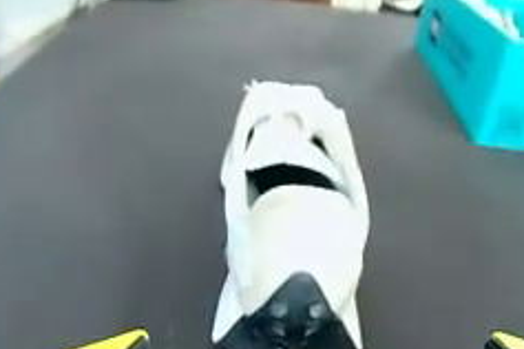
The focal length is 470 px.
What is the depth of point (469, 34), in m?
0.577
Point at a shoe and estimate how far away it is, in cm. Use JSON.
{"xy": [286, 301], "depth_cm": 22.8}
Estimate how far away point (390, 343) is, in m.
0.297
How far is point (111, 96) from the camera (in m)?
0.534
